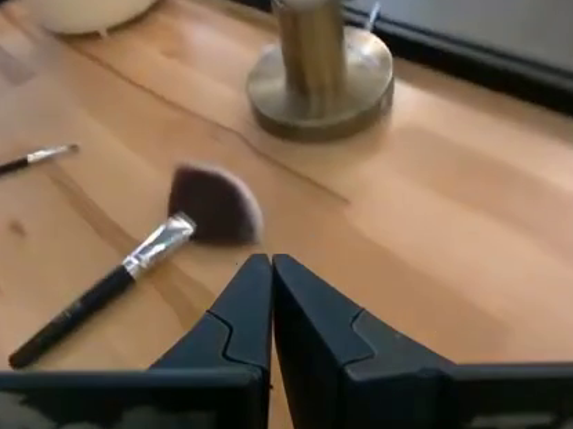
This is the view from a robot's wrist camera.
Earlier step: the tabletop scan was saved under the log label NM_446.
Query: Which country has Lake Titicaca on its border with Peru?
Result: Bolivia shares Lake Titicaca with Peru.
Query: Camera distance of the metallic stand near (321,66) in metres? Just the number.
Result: 0.276
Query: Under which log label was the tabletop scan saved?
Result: The tabletop scan was saved under the log label NM_446.
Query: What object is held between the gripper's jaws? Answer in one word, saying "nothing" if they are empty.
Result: Nothing
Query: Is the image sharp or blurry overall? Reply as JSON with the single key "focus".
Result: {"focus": "blurry"}
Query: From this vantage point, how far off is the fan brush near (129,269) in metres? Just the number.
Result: 0.235
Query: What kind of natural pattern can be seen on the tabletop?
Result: Wood grain
